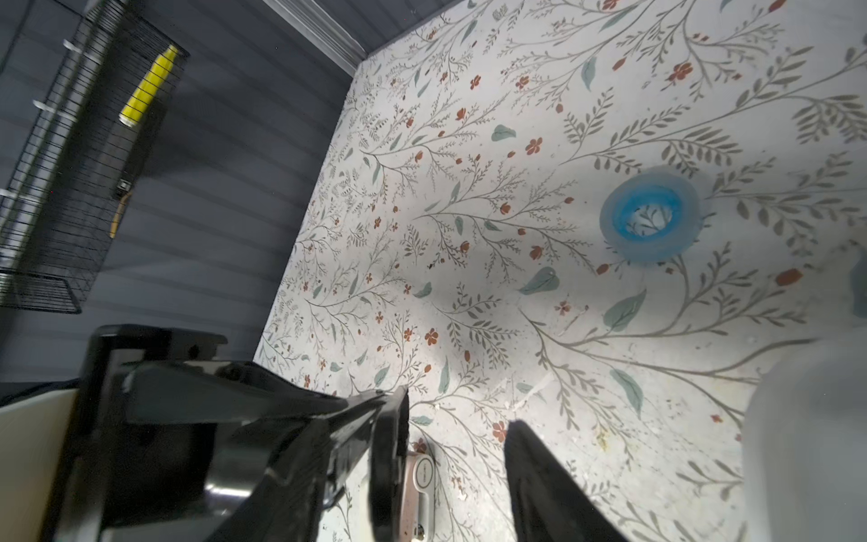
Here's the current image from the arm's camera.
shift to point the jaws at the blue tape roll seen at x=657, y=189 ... 0.15m to the right, 0.04m up.
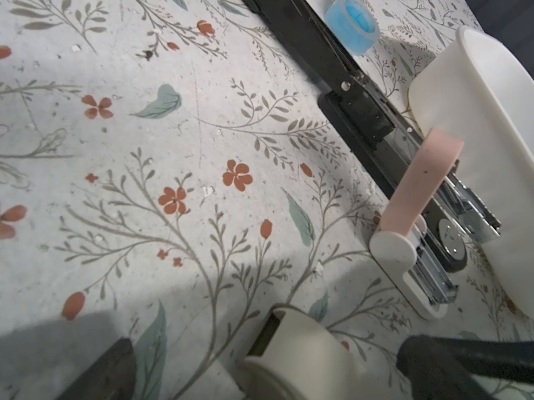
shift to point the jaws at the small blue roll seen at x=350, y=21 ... 0.07m to the right, 0.08m up.
